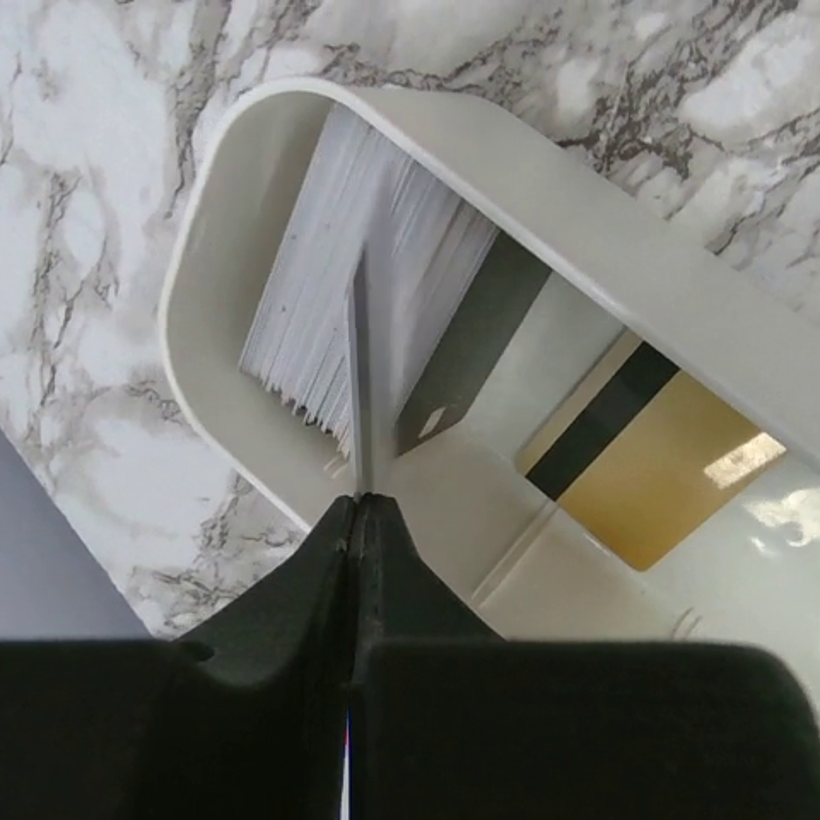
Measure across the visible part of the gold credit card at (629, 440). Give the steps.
True size: about 5.3 cm
Edge pixels: (573, 392), (711, 511)
Apparent size = sqrt((711 - 573)^2 + (511 - 392)^2) = 182 px
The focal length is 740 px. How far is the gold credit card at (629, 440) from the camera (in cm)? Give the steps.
Distance from the camera = focal length * true size / apparent size = 740 * 5.3 / 182 = 21.5 cm
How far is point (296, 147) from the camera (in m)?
0.190
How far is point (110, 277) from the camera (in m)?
0.326
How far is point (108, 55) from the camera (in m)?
0.283
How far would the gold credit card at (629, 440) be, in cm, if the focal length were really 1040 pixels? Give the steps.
Distance from the camera = focal length * true size / apparent size = 1040 * 5.3 / 182 = 30.3 cm
